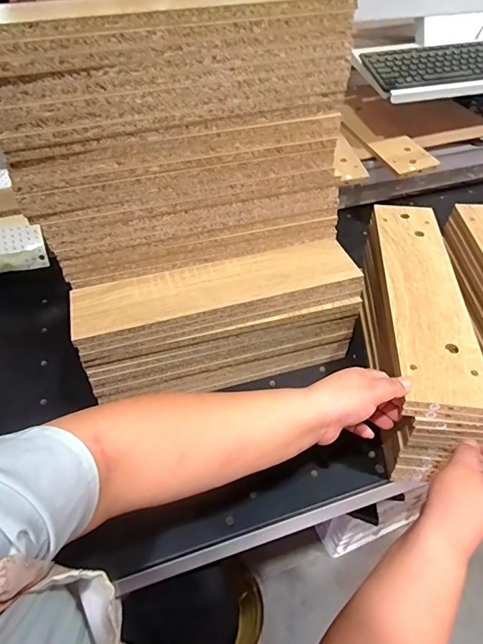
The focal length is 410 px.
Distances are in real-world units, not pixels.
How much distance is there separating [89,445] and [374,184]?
2.692 feet

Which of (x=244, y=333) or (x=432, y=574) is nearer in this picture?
(x=432, y=574)

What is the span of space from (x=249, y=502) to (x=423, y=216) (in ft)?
1.599

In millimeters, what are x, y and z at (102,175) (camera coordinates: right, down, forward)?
(-151, -159, 444)

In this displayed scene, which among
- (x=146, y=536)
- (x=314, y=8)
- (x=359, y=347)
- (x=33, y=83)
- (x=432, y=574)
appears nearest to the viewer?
(x=432, y=574)

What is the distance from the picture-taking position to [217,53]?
1.323 feet

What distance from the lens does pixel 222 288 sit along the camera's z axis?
0.527 m

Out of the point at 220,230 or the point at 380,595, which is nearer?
the point at 380,595

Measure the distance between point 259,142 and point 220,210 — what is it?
9.2 cm

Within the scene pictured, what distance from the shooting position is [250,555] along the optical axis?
122.8 centimetres

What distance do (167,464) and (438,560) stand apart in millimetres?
236

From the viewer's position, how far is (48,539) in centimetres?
26.2

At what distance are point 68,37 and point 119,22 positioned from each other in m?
0.047

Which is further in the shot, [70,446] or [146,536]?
[146,536]

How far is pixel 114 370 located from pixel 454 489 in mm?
392

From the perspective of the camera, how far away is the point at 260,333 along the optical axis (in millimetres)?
551

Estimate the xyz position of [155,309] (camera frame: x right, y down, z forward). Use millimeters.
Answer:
(-105, -15, 499)

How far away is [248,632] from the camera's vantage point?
87.6 cm

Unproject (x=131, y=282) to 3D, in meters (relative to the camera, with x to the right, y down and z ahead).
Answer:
(-0.145, -0.052, 0.539)

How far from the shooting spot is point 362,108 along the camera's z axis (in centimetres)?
99.8

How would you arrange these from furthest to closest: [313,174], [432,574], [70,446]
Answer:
1. [313,174]
2. [432,574]
3. [70,446]

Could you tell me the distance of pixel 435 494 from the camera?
14.57 inches

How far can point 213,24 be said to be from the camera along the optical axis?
389mm
